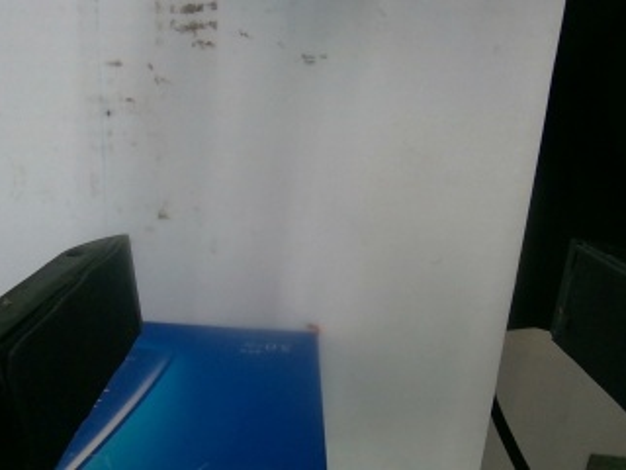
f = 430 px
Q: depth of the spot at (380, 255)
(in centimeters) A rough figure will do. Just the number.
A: 31
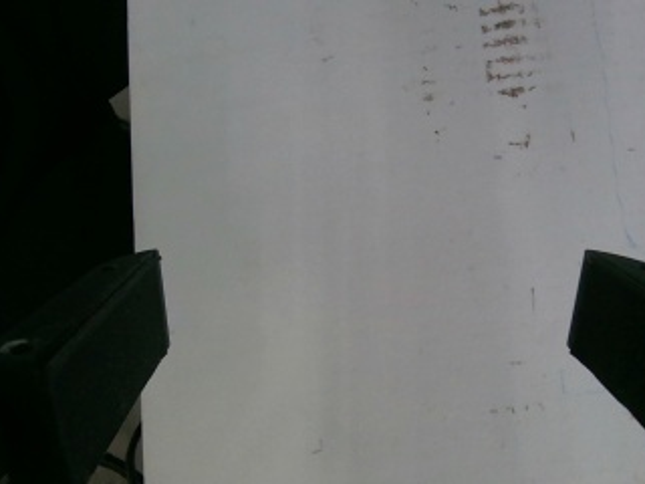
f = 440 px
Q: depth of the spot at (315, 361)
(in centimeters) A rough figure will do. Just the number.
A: 26
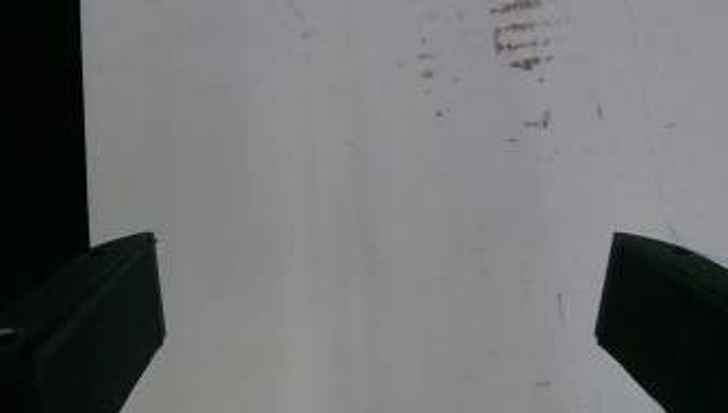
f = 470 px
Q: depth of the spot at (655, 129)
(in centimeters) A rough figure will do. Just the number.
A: 27
